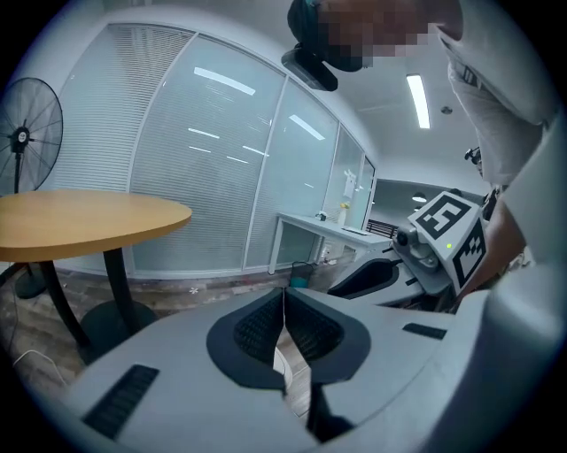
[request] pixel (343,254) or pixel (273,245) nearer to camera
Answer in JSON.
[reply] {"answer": "pixel (273,245)"}
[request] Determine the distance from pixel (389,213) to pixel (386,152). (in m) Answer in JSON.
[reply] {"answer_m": 2.15}
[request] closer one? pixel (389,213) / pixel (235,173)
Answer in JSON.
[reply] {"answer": "pixel (235,173)"}
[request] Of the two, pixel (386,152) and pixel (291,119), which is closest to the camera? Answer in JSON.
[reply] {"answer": "pixel (291,119)"}
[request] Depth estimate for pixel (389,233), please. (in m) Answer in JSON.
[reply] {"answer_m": 3.13}
